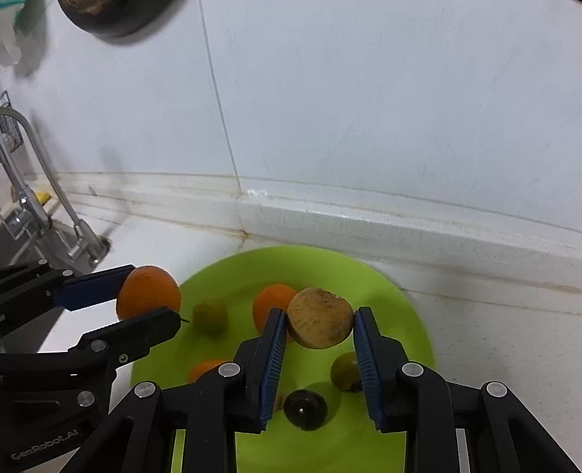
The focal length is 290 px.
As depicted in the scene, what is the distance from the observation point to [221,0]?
15.6 cm

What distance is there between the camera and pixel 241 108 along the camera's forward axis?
0.219m

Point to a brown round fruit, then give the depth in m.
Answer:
(320, 316), 0.109 m

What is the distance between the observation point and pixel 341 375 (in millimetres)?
160

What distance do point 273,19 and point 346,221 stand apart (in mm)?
174

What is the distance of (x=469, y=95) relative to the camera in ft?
0.471

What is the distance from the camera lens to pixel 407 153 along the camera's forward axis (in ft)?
0.633

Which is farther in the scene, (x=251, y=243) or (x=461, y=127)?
(x=251, y=243)

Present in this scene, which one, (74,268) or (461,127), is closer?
(461,127)

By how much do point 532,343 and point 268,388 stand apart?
223 millimetres

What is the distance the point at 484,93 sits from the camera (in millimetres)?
137

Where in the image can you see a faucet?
[35, 207]

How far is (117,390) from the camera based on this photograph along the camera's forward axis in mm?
186

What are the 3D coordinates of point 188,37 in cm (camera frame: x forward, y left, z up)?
(18.6, 9.0, 16.3)

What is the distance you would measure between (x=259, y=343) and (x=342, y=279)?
142mm

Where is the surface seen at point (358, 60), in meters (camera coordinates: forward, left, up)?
(0.160, -0.042, 0.116)

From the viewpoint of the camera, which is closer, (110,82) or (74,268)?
(110,82)

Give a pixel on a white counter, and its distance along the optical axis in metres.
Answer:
(525,361), 0.152 metres

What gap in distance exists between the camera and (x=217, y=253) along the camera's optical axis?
11.49 inches

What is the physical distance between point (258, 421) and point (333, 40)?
0.667 feet
